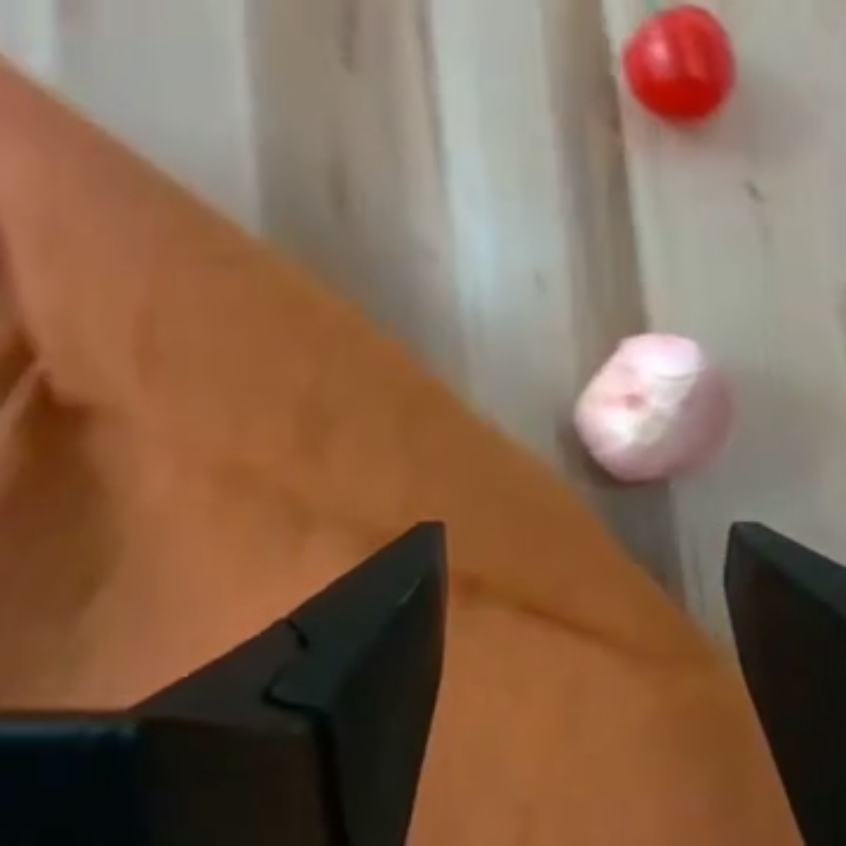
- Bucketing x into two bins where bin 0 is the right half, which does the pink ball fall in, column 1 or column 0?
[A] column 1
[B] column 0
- B
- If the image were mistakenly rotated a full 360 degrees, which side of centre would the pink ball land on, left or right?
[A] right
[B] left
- A
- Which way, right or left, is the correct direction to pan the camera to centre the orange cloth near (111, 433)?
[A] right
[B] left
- B
